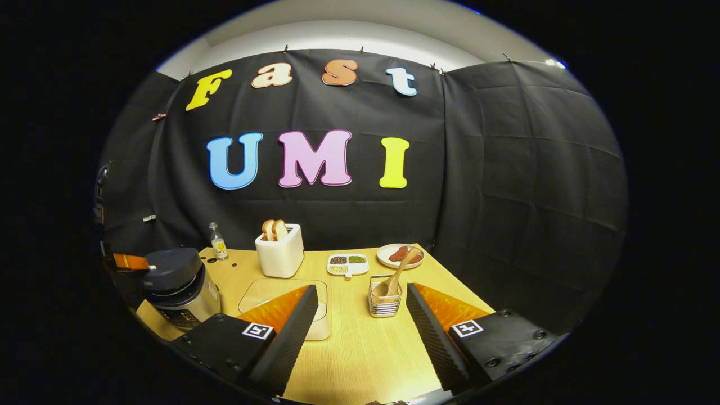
Question: Next, the distance between the white toaster @ (281, 255) and pixel (252, 283).
Answer: 17.3 cm

Question: the depth at the divided dish @ (347, 263)?
Answer: 65.8 cm

